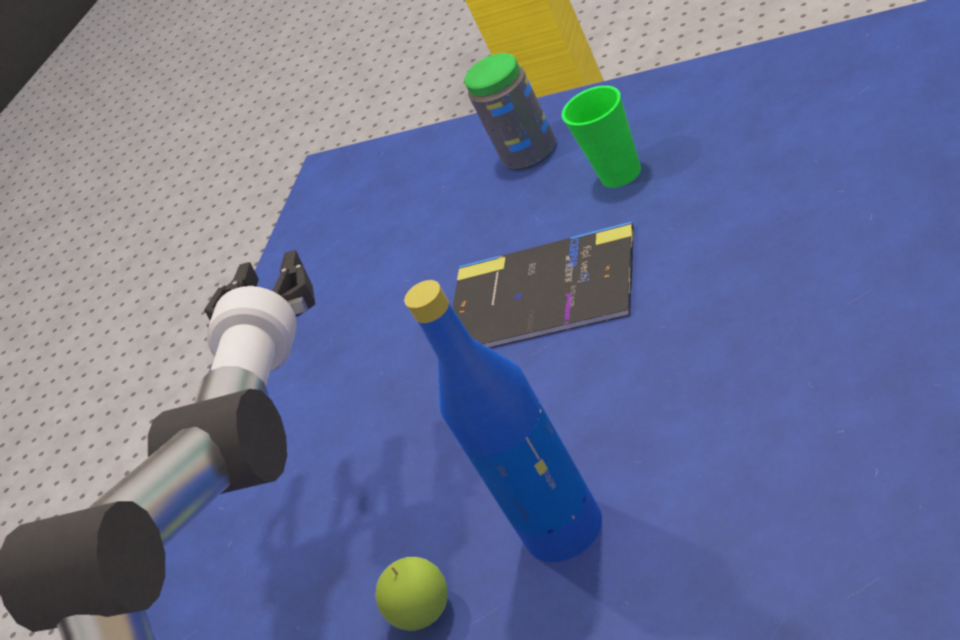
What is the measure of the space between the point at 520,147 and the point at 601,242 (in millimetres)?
218

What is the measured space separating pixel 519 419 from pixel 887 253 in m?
0.444

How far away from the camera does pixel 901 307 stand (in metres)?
1.225

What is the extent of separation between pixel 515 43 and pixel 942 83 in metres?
1.205

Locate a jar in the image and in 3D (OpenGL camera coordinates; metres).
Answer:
(509,111), at (0.035, 0.251, -1.590)

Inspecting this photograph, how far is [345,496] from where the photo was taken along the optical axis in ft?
4.441

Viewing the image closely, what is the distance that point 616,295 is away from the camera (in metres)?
1.390

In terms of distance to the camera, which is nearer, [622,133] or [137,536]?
[137,536]

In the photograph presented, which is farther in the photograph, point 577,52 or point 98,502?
point 577,52

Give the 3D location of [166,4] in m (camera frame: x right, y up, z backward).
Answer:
(-1.227, 1.235, -5.180)

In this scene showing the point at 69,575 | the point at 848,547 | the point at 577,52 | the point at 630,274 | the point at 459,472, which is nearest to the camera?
the point at 69,575

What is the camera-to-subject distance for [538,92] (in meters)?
2.596

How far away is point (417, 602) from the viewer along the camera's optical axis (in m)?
1.149

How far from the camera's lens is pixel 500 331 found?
1.427 m

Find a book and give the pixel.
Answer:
(547, 287)

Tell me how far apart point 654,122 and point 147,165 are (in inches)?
114.24

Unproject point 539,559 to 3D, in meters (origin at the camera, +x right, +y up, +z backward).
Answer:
(0.053, -0.215, -1.186)

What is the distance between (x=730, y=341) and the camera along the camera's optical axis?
1285mm

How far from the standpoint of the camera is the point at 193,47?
4.751 meters
